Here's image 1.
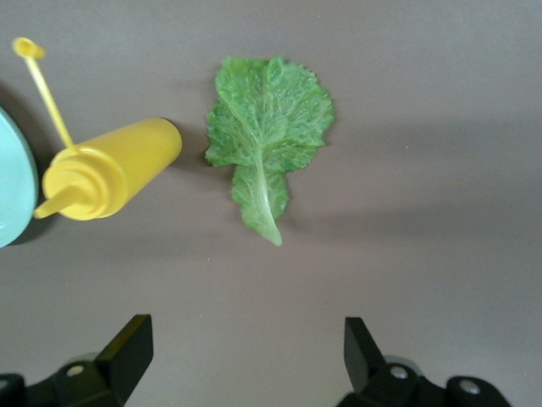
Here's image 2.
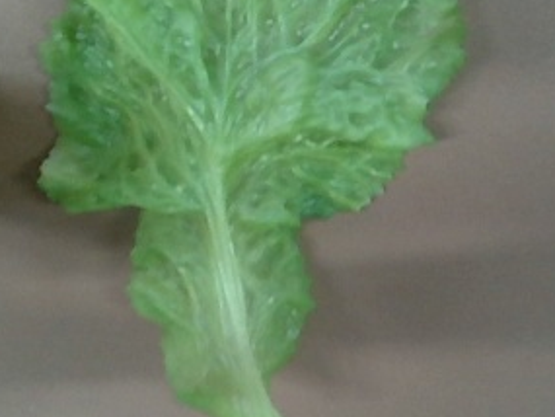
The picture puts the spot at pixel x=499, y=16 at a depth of 0.215 m.
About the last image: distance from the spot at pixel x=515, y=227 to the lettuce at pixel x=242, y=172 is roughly 0.090 m
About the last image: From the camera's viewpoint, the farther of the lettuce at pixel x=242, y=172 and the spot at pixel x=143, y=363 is the spot at pixel x=143, y=363.
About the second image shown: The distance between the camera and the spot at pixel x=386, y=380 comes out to 0.266 m.
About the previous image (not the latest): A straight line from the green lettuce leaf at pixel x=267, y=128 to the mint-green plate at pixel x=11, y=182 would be 0.284 m long.
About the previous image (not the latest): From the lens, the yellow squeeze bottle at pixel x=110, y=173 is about 0.195 m away.
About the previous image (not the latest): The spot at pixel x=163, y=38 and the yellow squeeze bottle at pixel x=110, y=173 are 0.165 m apart.
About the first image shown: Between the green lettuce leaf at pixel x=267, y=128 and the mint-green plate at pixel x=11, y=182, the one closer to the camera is the green lettuce leaf.
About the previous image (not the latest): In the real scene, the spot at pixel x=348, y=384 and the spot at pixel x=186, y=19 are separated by 0.469 m, point to point.
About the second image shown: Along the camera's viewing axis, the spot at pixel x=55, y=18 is 0.221 m out.
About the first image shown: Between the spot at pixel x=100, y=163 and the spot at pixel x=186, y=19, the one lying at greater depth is the spot at pixel x=186, y=19.
